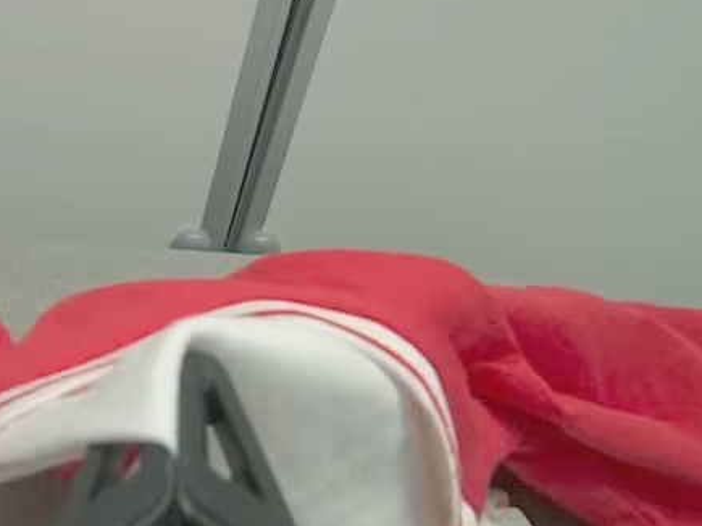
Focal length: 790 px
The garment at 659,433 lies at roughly 10.8 inches from the camera.
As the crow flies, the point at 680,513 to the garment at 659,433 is 1.1 inches.
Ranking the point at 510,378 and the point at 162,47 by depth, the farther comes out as the point at 162,47.
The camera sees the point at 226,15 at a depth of 24.7 inches.
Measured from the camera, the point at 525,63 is 30.5 inches away.
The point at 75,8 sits 22.6 inches from the camera.
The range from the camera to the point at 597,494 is 11.0 inches.
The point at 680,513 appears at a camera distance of 11.0 inches.
